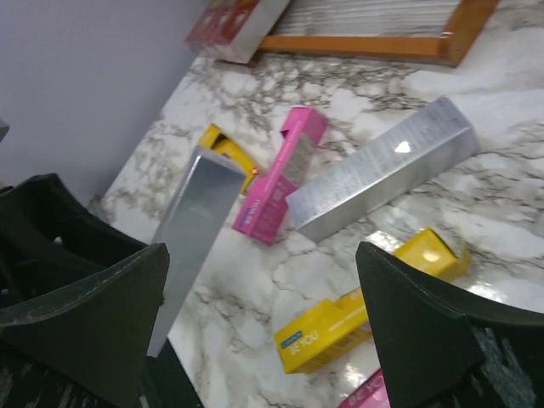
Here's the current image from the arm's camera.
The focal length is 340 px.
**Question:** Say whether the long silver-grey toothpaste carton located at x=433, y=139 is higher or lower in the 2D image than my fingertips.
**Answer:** higher

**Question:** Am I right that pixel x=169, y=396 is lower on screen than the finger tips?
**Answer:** yes

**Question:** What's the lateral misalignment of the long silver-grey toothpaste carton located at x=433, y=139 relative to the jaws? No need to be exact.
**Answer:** right by 135mm

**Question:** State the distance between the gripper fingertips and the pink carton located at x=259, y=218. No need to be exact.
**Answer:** 207mm

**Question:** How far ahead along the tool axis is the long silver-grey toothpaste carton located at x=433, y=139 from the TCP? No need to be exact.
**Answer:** 130mm

